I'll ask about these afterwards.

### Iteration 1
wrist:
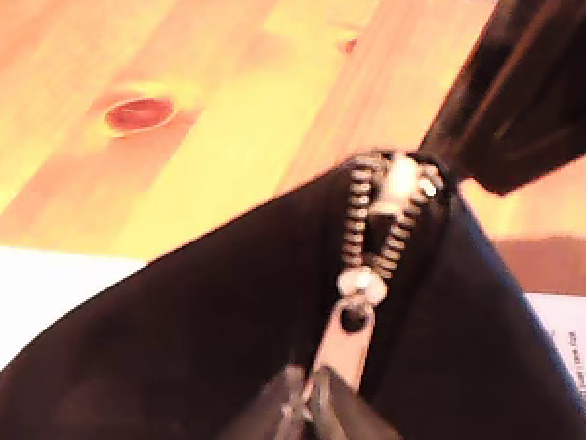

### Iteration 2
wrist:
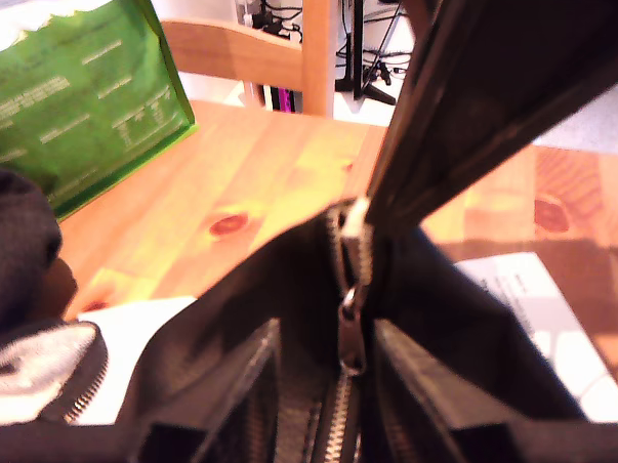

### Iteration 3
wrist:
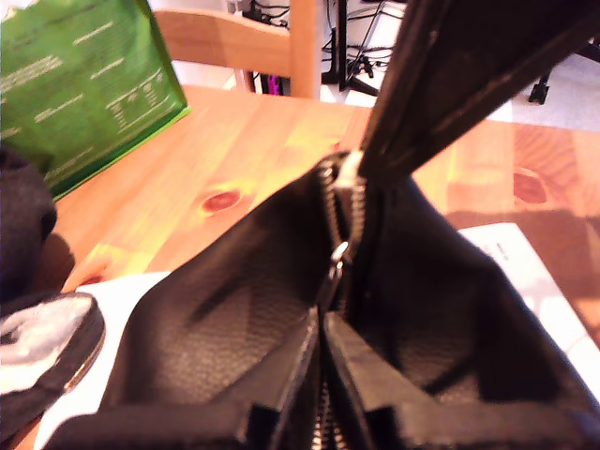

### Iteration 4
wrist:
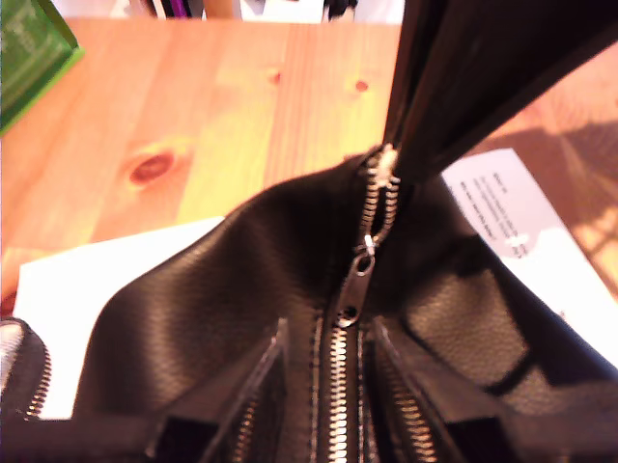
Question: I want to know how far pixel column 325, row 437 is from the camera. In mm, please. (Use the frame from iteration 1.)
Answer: 108

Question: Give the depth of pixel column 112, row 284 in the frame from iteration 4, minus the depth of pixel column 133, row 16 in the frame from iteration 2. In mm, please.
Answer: -104

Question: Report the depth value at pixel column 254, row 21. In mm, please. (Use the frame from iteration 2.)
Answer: 1109

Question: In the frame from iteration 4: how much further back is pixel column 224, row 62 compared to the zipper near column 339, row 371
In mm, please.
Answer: 205

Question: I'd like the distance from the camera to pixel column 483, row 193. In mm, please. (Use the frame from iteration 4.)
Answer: 265

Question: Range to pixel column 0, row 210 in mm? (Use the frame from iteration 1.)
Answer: 358

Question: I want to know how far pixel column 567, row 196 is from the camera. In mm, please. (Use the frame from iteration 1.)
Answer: 387

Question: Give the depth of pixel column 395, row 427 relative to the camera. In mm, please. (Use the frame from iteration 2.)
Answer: 105

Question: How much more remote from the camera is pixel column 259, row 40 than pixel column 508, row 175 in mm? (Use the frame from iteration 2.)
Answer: 138

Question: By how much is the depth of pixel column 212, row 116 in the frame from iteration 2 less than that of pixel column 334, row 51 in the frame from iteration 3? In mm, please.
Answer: 525

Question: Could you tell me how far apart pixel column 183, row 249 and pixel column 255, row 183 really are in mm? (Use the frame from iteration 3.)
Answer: 83

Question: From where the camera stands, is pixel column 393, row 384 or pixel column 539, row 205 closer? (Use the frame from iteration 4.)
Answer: pixel column 393, row 384

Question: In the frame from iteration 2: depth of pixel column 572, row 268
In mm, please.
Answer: 303

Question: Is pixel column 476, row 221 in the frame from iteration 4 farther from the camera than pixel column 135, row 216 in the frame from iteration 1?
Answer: nope

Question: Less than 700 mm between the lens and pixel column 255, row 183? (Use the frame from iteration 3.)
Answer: yep

